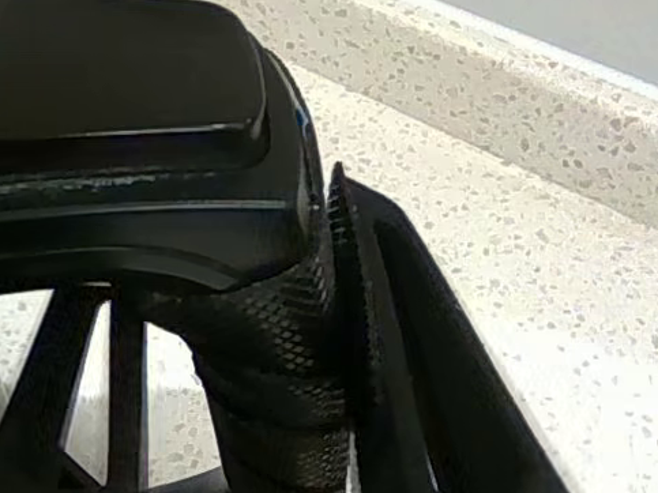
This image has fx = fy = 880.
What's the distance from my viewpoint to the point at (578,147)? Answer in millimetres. Approx. 354 mm
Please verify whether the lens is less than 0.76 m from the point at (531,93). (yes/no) Yes
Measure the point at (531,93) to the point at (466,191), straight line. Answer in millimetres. Approx. 44 mm
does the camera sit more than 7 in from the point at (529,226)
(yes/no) Yes
